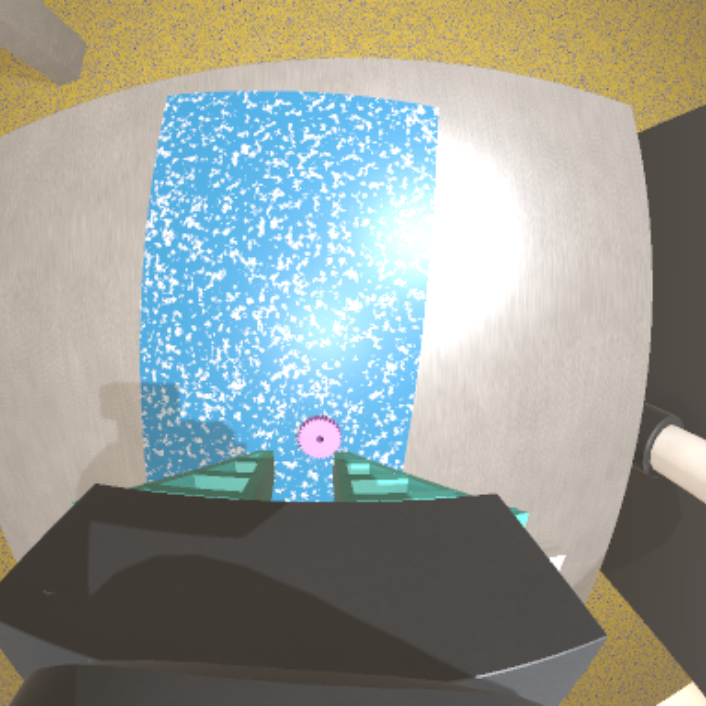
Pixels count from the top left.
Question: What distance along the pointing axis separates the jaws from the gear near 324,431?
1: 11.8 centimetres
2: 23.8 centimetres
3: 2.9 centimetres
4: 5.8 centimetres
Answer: 2

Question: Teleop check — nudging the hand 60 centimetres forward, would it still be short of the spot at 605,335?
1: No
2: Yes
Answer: 1

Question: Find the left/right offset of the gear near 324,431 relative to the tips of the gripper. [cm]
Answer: 1.0 centimetres right

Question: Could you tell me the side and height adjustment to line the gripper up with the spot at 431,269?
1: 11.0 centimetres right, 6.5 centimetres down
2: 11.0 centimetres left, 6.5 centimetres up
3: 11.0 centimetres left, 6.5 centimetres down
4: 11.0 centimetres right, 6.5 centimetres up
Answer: 4

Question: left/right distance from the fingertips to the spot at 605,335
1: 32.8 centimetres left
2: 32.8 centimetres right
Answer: 2

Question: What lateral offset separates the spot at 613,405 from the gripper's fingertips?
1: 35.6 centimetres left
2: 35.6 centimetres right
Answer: 2

